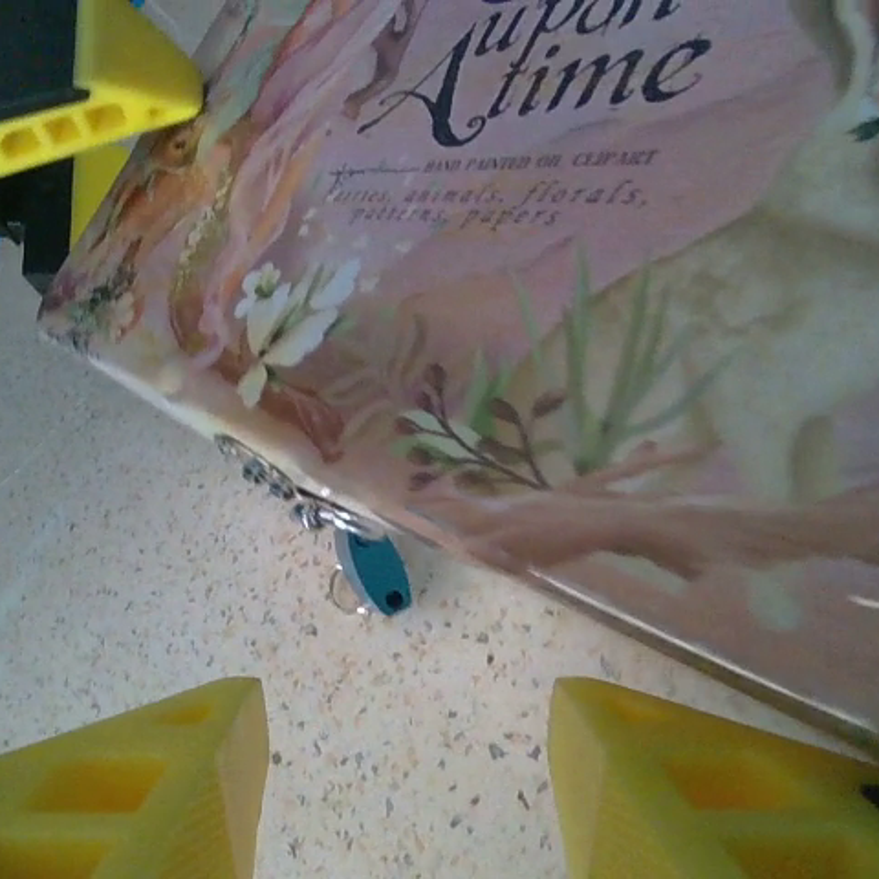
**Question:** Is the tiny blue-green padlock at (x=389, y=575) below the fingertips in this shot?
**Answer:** No.

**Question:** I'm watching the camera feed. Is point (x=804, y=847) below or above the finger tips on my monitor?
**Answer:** Below.

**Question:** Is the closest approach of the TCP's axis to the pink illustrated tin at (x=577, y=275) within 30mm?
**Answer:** No.

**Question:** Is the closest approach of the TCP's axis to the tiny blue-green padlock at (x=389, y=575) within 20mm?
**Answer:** No.

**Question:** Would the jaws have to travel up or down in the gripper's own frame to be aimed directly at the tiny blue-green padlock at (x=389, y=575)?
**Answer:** Down.

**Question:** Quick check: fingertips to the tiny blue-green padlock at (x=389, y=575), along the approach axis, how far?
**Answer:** 8.6cm.

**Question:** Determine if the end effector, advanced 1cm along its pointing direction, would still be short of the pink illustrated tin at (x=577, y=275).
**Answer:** Yes.

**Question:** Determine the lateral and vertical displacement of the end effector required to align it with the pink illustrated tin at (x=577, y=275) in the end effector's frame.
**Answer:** 2.3cm right and 5.0cm up.

